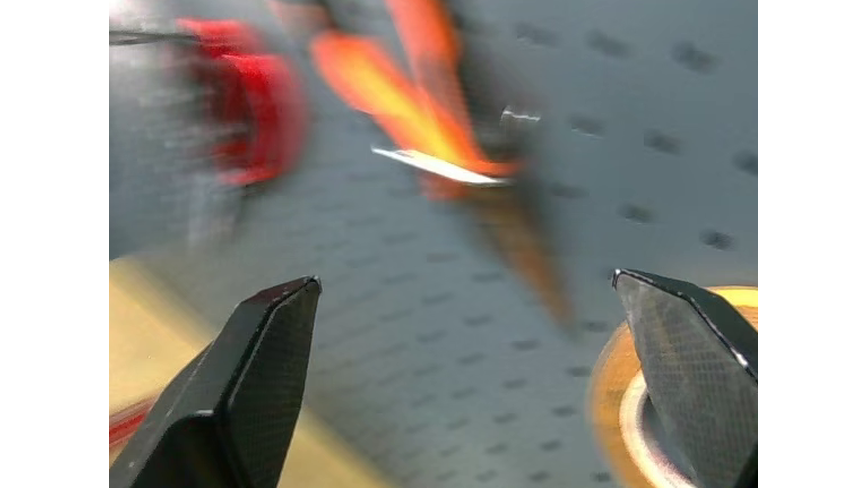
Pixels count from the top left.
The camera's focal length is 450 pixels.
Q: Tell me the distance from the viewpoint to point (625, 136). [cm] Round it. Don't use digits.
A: Fourteen centimetres.
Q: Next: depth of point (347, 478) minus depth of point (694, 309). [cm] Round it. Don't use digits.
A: Twenty-three centimetres.
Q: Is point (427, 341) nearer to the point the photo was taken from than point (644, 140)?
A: No.
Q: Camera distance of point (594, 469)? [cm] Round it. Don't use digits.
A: Twenty centimetres.
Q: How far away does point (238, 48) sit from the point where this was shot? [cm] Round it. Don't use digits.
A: Twenty-three centimetres.
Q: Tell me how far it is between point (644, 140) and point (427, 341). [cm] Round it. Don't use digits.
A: Fourteen centimetres.
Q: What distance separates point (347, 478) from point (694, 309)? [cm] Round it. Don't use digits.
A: Thirty centimetres.
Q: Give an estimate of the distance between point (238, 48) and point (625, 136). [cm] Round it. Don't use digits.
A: Twenty centimetres.
